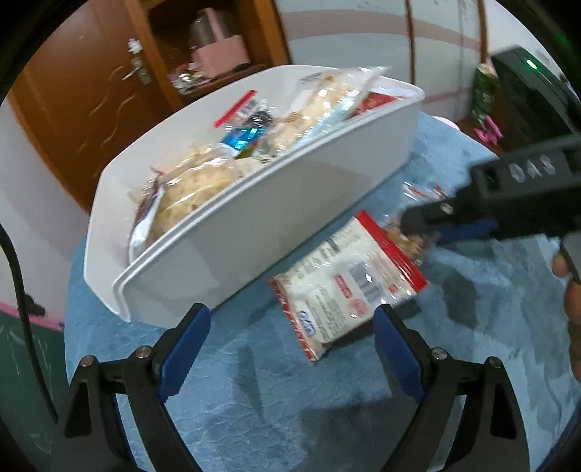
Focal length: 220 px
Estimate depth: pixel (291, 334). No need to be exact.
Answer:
~137 mm.
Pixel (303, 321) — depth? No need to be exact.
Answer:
~129 mm.
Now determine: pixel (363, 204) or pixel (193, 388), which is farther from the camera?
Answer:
Pixel (363, 204).
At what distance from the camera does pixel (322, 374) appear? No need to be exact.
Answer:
~118 mm.
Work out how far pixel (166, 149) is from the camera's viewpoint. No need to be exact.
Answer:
~251 mm.
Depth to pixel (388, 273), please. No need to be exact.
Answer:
~114 mm.
